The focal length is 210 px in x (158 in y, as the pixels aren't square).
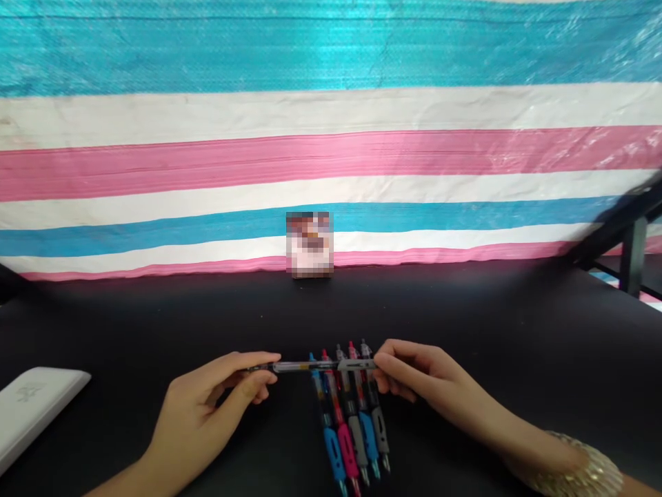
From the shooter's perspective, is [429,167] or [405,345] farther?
[429,167]

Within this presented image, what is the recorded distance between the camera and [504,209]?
0.389 m

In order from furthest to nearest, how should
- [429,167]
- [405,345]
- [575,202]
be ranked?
[575,202] > [429,167] > [405,345]

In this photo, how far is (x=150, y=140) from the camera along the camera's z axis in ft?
0.701

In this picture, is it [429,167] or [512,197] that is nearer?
[429,167]

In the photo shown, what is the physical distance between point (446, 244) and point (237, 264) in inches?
16.42

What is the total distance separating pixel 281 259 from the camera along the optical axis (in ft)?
1.393

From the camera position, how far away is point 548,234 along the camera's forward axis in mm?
475

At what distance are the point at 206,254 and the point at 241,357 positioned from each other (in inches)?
10.75

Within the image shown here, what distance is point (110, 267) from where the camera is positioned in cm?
36.2

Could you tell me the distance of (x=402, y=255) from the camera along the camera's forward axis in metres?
0.452

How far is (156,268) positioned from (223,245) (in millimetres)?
146

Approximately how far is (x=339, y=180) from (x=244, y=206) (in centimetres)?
15.7

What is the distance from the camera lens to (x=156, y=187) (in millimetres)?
257

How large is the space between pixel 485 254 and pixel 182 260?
2.057ft

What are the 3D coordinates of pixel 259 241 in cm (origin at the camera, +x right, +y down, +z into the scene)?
(-14.1, -1.7, 40.2)

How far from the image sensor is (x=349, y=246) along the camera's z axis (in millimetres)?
414

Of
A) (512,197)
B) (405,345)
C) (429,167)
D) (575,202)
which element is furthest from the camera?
(575,202)

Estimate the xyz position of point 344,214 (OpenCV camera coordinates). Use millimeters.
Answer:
(23, -78, 374)

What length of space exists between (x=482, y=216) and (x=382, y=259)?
0.199 m

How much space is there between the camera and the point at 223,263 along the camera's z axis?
40.3cm

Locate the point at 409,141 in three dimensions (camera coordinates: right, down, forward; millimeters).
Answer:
(105, -190, 291)

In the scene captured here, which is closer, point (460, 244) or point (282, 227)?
point (282, 227)
